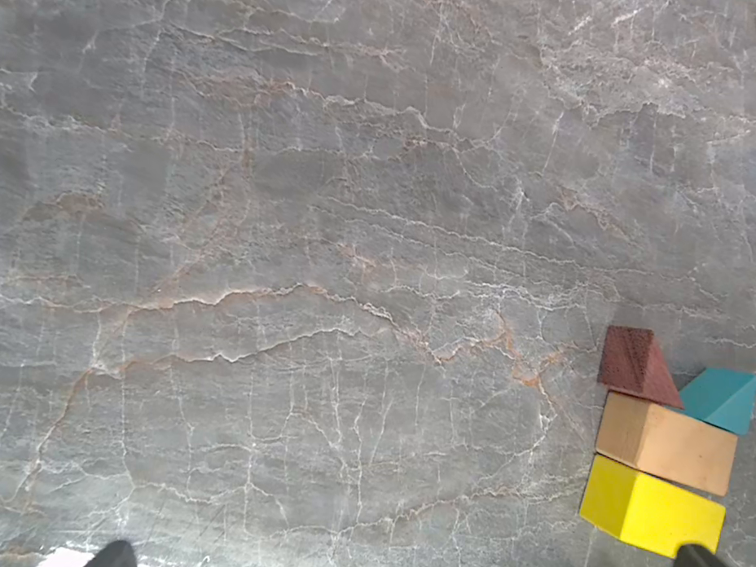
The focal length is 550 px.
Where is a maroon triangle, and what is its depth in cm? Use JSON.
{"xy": [636, 372], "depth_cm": 25.2}
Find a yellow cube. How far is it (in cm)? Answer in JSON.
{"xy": [647, 511], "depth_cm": 24.6}
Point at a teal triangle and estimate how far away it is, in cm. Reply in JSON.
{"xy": [718, 396], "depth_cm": 27.5}
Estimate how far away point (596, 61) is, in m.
0.279
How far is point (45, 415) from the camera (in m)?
0.189
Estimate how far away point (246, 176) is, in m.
0.215
